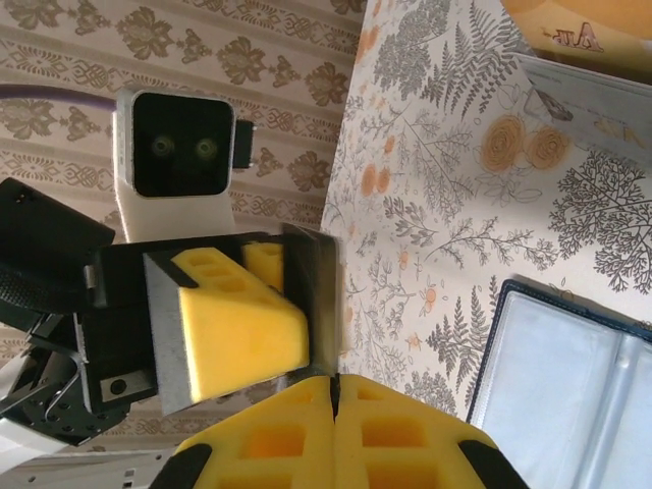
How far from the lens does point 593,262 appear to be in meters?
0.201

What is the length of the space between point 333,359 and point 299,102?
59.6 centimetres

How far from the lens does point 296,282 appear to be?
12.0 centimetres

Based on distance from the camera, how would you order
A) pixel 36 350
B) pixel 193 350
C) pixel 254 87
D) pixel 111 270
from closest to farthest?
pixel 193 350
pixel 111 270
pixel 36 350
pixel 254 87

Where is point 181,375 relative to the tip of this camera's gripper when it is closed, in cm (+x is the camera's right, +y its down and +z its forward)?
(-4.5, 0.3, 2.4)

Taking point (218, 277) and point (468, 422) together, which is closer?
point (218, 277)

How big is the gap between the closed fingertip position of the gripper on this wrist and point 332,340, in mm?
13

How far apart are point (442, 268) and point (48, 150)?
55.7 cm

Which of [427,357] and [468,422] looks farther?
[427,357]

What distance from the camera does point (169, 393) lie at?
5.07 inches

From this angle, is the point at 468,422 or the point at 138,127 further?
the point at 468,422

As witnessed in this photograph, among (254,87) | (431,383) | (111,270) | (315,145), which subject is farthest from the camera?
(315,145)

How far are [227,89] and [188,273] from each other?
0.543 meters

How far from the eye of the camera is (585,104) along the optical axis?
6.84 inches

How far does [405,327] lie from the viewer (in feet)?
1.174

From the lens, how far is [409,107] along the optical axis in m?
0.406

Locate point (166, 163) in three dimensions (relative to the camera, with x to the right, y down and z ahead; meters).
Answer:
(-0.067, -0.033, 0.163)

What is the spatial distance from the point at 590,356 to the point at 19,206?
0.928 feet

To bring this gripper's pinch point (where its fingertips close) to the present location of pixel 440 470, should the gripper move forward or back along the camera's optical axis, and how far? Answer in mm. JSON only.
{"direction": "back", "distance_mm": 36}

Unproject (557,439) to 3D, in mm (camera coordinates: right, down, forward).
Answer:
(114, 97, 195)

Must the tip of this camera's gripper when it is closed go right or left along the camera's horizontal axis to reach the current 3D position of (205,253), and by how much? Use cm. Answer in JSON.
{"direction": "left", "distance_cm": 4.6}

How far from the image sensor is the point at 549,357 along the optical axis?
208mm

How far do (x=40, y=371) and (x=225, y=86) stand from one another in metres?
0.472

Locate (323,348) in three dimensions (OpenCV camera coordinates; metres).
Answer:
(-0.001, 0.027, 0.101)

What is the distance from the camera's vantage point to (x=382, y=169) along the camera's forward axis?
444mm

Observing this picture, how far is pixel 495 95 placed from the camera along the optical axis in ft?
0.935

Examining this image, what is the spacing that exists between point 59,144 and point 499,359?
610 millimetres
